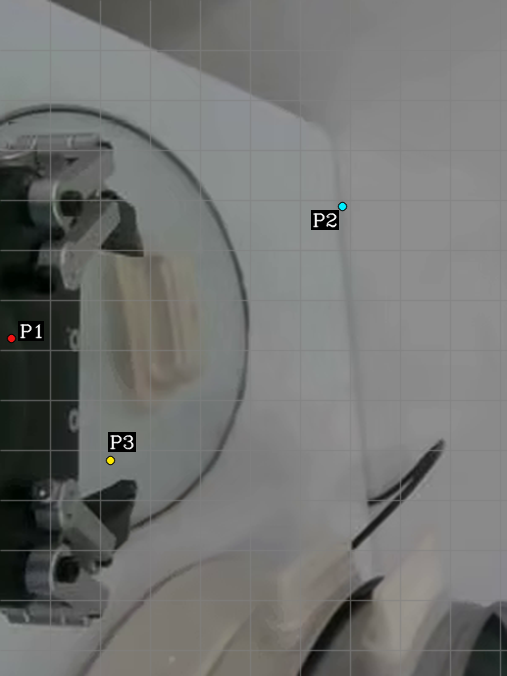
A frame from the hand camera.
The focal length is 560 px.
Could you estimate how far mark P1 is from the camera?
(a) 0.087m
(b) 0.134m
b
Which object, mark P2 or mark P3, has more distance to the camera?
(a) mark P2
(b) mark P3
a
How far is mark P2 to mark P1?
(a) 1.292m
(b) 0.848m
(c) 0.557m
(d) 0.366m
c
